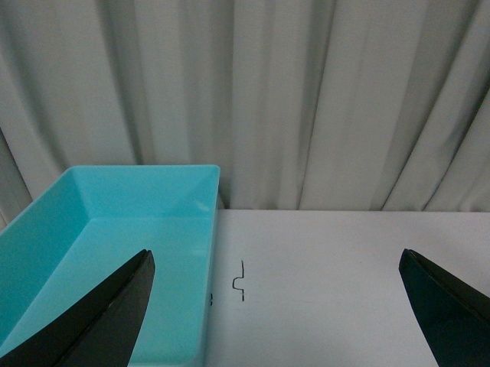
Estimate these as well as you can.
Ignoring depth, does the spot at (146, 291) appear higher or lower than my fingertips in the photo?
Lower
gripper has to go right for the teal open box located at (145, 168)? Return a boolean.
False
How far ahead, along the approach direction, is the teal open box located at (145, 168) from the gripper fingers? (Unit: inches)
14.0
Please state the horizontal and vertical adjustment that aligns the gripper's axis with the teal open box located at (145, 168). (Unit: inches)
6.5 left / 5.7 down
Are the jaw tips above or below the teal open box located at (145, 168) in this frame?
Below
